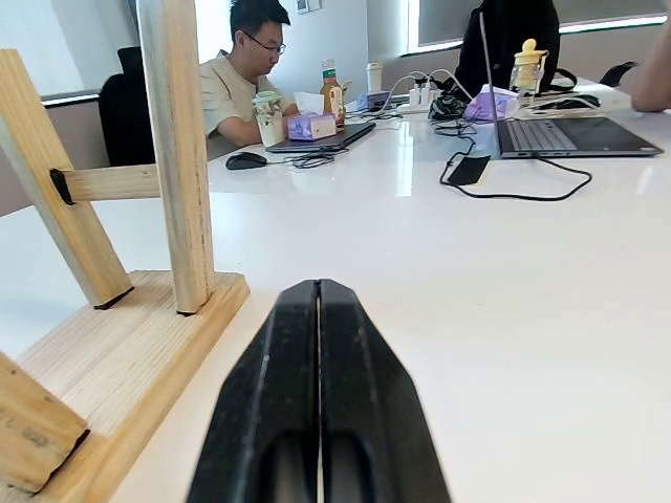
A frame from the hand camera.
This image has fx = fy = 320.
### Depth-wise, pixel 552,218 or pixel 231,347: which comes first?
pixel 231,347

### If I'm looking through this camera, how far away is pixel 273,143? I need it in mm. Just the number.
997

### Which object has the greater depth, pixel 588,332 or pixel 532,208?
pixel 532,208

